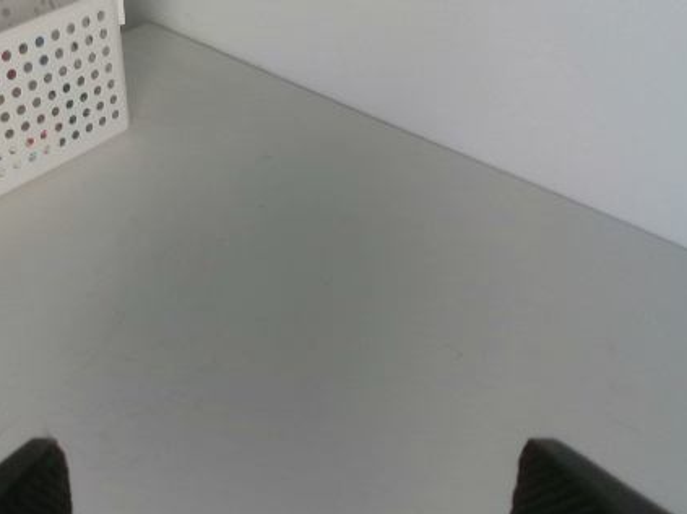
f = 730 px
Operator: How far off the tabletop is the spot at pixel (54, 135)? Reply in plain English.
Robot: Relative to the tabletop, the height of the spot at pixel (54, 135) is 3.6 cm.
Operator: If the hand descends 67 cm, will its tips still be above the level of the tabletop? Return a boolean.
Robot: False.
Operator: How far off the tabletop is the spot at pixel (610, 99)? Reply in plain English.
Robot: Relative to the tabletop, the height of the spot at pixel (610, 99) is 10.0 cm.
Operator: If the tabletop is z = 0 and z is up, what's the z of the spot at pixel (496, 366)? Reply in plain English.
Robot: Relative to the tabletop, the height of the spot at pixel (496, 366) is 0.0 cm.
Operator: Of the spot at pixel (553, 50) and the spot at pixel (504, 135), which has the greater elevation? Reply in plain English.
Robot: Of the spot at pixel (553, 50) and the spot at pixel (504, 135), the spot at pixel (553, 50) is higher.
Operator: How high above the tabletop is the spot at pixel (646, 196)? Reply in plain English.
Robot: Relative to the tabletop, the height of the spot at pixel (646, 196) is 3.1 cm.
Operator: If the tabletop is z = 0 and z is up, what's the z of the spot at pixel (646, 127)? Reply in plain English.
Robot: The spot at pixel (646, 127) is 8.8 cm above the tabletop.
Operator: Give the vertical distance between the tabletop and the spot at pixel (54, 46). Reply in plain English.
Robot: Measured up from the tabletop, the spot at pixel (54, 46) is at 11.8 cm.
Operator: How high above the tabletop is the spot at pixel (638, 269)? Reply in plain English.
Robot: Measured up from the tabletop, the spot at pixel (638, 269) is at 0.0 cm.
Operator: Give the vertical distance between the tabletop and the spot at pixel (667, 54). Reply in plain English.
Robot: Measured up from the tabletop, the spot at pixel (667, 54) is at 14.7 cm.
